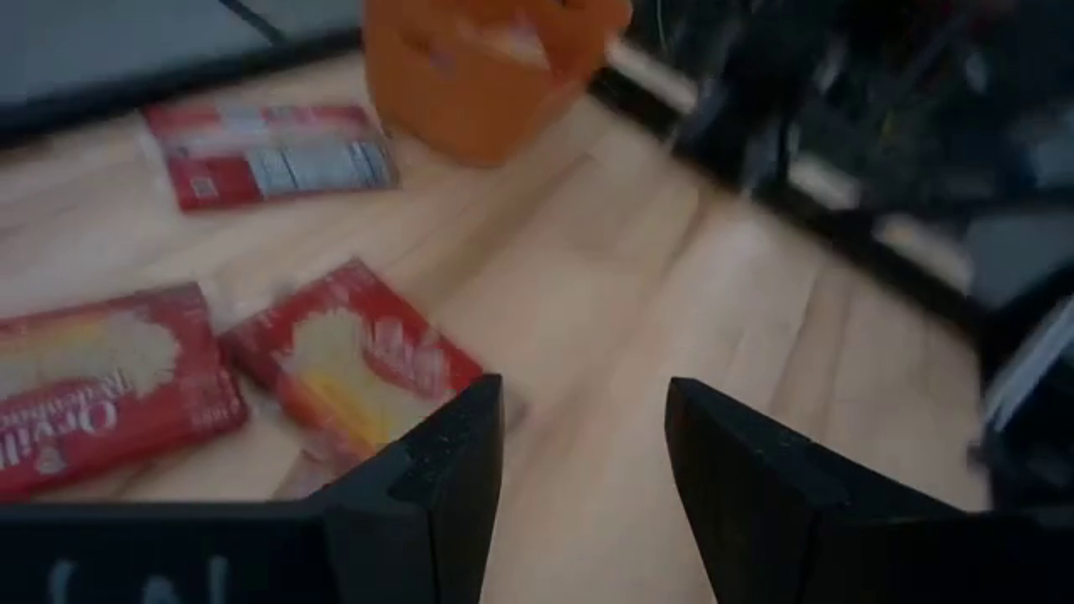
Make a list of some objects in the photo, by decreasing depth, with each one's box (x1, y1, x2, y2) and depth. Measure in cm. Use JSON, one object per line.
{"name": "orange plastic container", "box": [364, 0, 631, 166], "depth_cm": 44.8}
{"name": "red popcorn packet", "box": [144, 106, 398, 211], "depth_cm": 38.7}
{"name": "red popcorn packet", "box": [222, 260, 482, 473], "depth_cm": 33.4}
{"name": "red popcorn packet", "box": [0, 284, 247, 500], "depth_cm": 26.6}

